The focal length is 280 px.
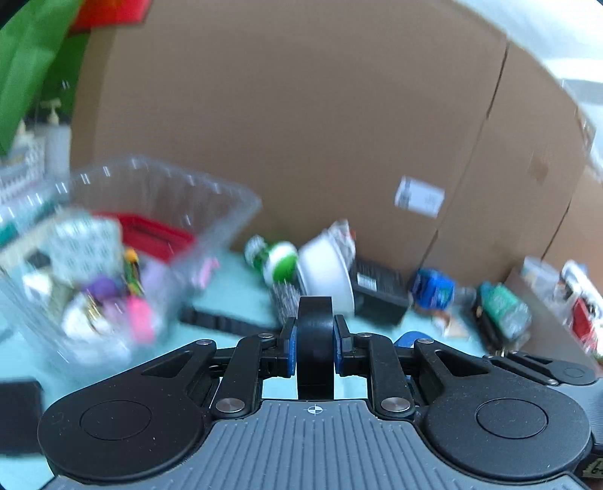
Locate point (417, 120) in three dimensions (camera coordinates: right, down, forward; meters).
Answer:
(0.153, -0.194, 0.356)

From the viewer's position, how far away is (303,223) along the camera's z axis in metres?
0.429

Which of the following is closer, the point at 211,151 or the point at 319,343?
the point at 319,343

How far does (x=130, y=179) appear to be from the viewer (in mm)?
333

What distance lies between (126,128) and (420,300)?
1.848 ft

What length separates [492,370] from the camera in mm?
67

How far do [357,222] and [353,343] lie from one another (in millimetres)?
344

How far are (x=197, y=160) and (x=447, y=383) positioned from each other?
0.409m

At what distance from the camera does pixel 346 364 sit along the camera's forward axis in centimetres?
9.6

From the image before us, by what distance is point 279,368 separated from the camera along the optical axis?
93 mm

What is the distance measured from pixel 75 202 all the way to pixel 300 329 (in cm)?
33.1

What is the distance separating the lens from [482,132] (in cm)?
36.2

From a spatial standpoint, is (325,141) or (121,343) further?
(325,141)

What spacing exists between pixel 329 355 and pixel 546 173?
57.5cm

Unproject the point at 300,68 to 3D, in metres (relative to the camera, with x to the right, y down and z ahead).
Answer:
(-0.015, -0.249, 0.319)

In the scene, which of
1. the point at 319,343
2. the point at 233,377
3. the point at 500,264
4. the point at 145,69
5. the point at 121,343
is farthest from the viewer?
the point at 500,264

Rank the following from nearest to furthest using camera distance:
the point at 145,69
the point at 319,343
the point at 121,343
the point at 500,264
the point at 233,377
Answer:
the point at 233,377 < the point at 319,343 < the point at 121,343 < the point at 145,69 < the point at 500,264

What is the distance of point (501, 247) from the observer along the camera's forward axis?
475 mm

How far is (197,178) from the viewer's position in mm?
359

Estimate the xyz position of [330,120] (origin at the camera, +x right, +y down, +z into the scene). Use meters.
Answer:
(0.026, -0.185, 0.356)

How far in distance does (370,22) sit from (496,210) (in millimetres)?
382

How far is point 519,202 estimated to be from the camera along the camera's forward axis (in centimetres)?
42.7

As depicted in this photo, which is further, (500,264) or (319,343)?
(500,264)
